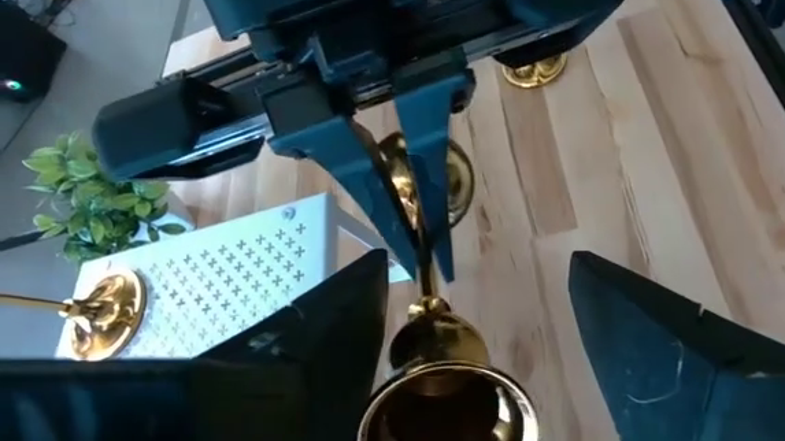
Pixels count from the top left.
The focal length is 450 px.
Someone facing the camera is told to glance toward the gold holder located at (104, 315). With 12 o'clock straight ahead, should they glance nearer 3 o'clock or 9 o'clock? 3 o'clock
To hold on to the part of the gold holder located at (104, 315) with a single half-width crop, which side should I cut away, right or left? right
